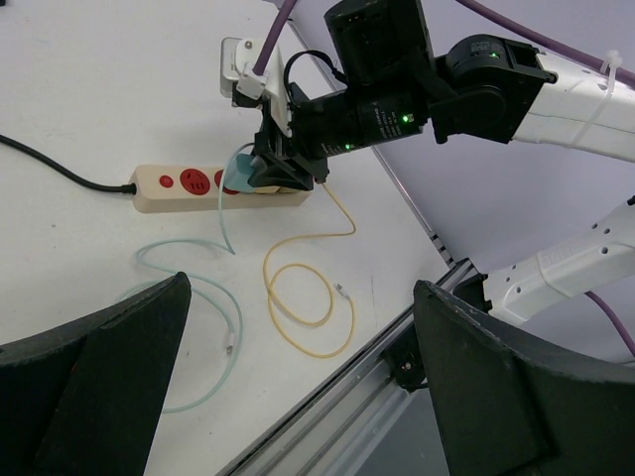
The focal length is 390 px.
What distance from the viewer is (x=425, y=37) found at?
290mm

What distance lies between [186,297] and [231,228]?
358 millimetres

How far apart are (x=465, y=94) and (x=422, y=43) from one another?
0.169ft

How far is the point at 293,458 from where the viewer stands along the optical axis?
1.325 ft

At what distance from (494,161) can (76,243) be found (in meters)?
0.70

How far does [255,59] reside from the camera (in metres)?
0.29

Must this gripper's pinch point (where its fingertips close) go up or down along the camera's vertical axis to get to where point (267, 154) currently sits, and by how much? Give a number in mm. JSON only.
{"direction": "up", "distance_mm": 95}

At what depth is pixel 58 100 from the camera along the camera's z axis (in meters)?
0.43

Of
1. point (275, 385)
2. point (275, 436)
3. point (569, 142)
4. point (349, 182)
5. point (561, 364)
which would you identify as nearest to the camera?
point (561, 364)

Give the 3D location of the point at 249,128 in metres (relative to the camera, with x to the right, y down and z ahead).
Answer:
(-0.105, -0.176, 0.609)

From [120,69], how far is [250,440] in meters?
0.48

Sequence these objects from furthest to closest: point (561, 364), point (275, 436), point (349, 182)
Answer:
point (349, 182) → point (275, 436) → point (561, 364)

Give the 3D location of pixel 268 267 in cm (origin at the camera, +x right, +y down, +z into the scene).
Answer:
(-6.2, 3.5, 50.4)

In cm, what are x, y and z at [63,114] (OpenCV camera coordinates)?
(-28.2, -14.1, 42.9)

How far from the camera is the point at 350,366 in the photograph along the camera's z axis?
510mm

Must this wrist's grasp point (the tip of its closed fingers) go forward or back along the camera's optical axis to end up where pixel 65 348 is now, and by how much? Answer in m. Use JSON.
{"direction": "back", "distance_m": 0.070}

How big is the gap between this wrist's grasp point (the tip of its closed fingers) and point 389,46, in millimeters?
228

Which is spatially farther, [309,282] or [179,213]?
[309,282]

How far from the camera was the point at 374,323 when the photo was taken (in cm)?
57.4

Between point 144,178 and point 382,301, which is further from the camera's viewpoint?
point 382,301

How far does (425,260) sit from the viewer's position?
738 mm

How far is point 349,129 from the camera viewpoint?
343 millimetres

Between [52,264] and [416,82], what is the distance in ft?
1.17

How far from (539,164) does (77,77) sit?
73.2 cm

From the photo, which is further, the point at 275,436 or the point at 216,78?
the point at 216,78

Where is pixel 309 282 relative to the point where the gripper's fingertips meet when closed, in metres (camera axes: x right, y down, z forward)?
(-0.004, 0.039, 0.385)

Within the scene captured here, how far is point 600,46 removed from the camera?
597 millimetres
